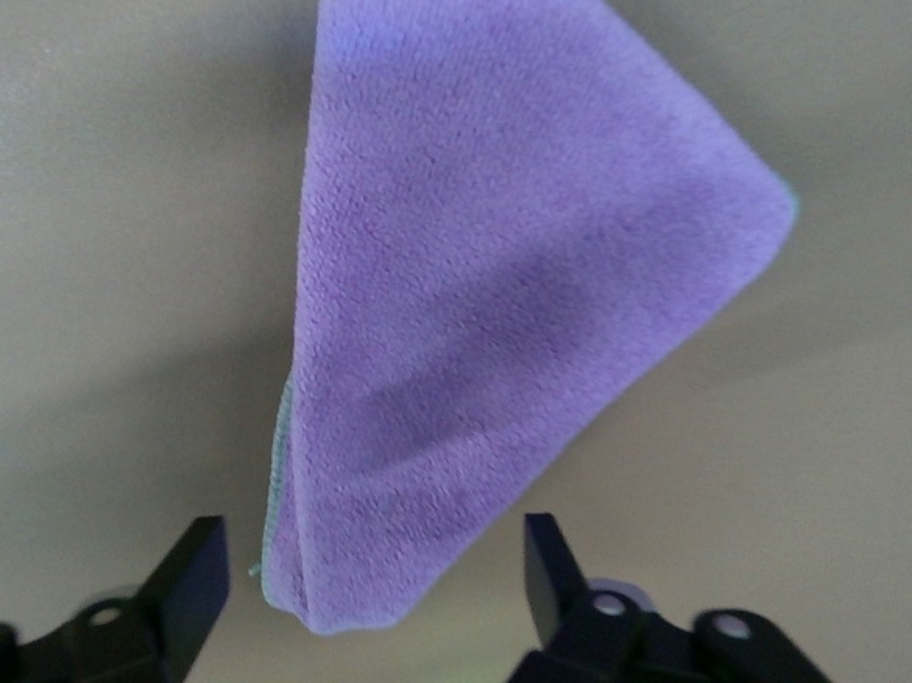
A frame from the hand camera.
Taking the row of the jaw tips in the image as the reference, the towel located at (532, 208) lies above it.
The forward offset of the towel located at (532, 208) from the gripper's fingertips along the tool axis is 12mm.
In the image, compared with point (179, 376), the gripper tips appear lower.
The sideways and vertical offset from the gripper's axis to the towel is 43mm right and 87mm up.
